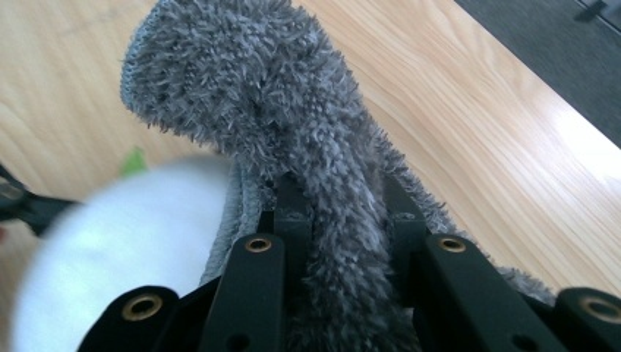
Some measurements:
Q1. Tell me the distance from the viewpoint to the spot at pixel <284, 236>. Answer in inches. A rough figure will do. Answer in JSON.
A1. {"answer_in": 3}

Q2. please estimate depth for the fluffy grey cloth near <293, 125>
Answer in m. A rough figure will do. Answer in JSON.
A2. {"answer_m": 0.09}

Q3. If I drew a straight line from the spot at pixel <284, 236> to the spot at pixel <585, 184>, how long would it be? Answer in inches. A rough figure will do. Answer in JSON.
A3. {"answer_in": 10}

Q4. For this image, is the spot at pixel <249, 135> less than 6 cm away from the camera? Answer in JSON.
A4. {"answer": false}

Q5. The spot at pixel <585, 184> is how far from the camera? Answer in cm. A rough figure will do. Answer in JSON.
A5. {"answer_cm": 23}

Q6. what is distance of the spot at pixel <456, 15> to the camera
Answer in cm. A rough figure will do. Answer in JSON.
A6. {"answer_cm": 27}

